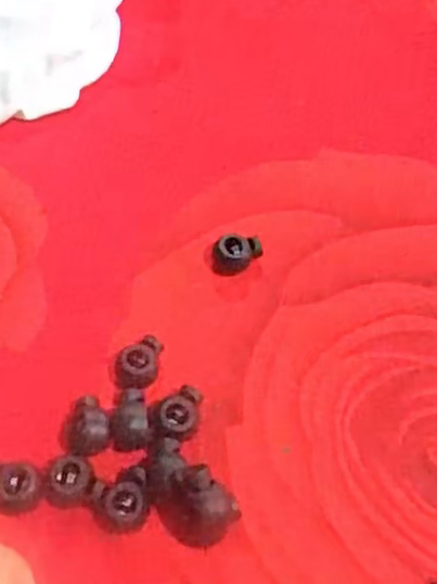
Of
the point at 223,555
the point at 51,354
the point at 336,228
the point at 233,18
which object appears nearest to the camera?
the point at 223,555

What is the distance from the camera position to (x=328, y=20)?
37.4 cm

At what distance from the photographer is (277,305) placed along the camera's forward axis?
29.2 cm

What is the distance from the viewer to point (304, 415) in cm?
27.2

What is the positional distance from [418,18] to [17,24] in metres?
0.20

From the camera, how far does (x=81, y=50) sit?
0.33 meters

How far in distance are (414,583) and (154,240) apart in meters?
0.15

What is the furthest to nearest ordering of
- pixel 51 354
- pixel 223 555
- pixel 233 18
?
pixel 233 18, pixel 51 354, pixel 223 555

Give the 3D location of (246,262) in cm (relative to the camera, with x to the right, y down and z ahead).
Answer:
(1.1, -1.2, 29.7)

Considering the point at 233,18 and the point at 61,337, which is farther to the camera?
the point at 233,18

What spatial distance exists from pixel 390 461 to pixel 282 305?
2.66 inches

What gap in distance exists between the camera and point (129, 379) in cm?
26.5

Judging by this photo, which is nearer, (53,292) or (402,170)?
(53,292)

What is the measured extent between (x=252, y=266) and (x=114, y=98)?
0.356 ft

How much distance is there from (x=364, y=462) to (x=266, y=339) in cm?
5.5

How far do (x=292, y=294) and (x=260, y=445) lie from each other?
6.0 centimetres

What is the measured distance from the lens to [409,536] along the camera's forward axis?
0.26 meters

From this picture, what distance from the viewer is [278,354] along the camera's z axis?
11.09 inches

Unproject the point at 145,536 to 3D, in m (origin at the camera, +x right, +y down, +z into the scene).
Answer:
(-0.023, 0.076, 0.248)

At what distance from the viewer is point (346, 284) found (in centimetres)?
29.8

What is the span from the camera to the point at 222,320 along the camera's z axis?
287mm

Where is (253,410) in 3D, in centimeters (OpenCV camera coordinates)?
(1.2, 4.1, 27.1)

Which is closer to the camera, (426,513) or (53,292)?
(426,513)
